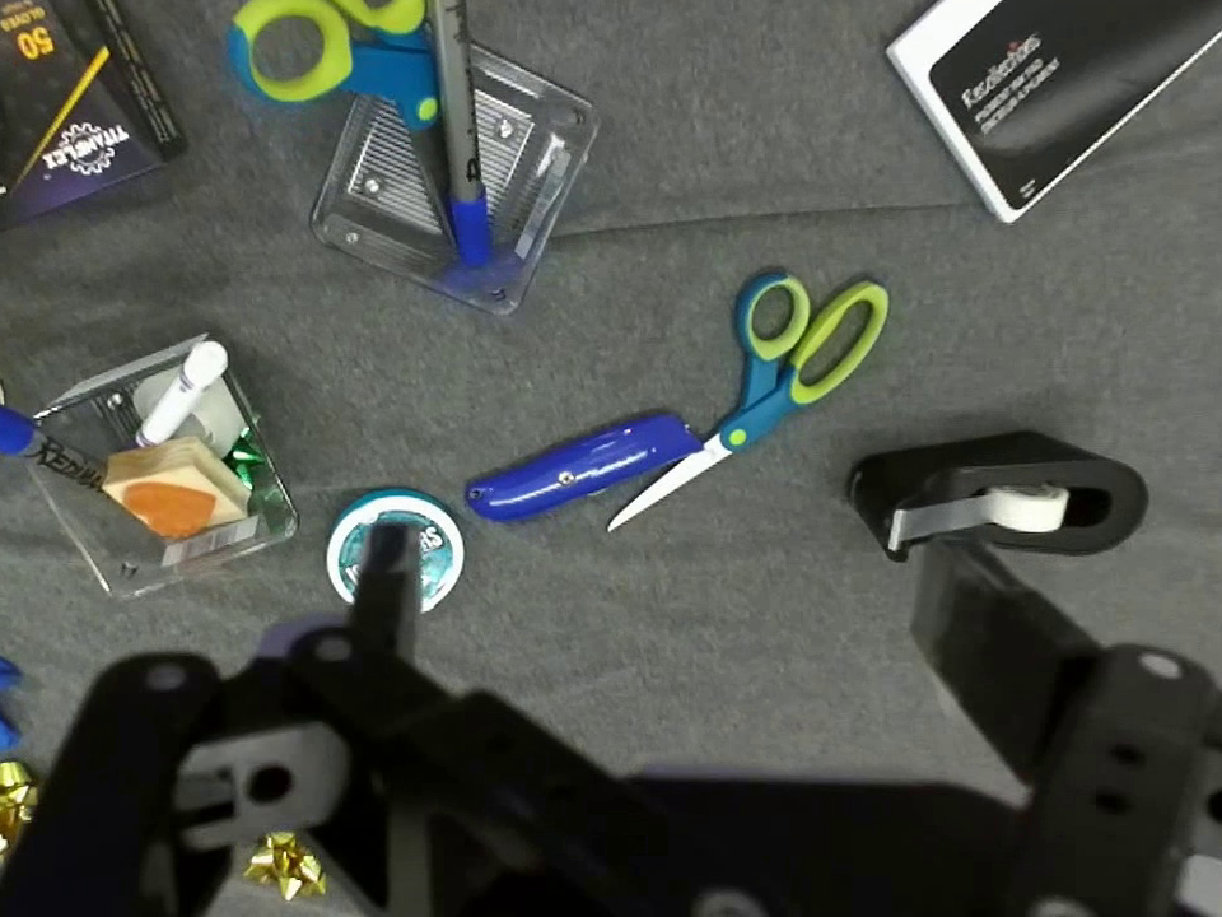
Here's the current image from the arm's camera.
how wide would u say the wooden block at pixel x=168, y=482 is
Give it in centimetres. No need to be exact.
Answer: 6 cm or so.
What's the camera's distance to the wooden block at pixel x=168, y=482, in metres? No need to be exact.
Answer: 0.45 m.
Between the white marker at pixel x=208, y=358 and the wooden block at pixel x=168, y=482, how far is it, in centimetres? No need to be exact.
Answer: Close to 8 cm.
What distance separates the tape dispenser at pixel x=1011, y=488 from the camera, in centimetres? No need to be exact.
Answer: It's roughly 54 cm from the lens.
